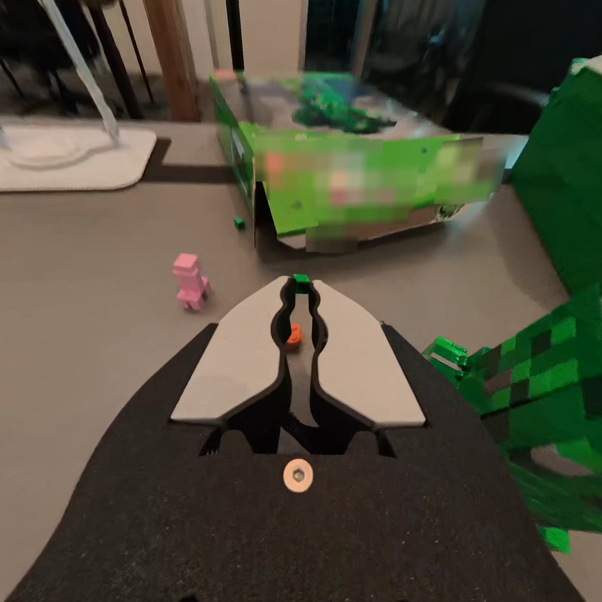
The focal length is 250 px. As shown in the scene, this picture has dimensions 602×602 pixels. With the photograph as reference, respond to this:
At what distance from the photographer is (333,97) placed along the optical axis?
0.313m

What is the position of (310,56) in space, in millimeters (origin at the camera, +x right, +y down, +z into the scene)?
(110, -2720, 2814)

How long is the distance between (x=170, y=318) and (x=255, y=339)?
0.137 metres

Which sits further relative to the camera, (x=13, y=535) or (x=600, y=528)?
(x=13, y=535)

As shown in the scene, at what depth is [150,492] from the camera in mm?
47

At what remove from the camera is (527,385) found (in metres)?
0.080

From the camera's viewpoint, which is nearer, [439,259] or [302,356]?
[302,356]

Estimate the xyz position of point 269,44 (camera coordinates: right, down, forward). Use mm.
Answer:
(-340, -2789, 2749)

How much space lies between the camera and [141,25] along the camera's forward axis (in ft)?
8.243

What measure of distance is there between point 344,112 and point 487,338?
0.895 ft

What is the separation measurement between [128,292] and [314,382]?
201mm

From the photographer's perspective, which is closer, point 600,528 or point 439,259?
point 600,528

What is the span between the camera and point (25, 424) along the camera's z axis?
0.477ft

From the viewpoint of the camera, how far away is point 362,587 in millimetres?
37

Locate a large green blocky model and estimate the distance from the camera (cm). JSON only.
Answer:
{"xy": [537, 407], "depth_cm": 7.2}

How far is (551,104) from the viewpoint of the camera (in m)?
0.312

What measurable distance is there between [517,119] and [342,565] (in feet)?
3.030

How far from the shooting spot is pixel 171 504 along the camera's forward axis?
45mm
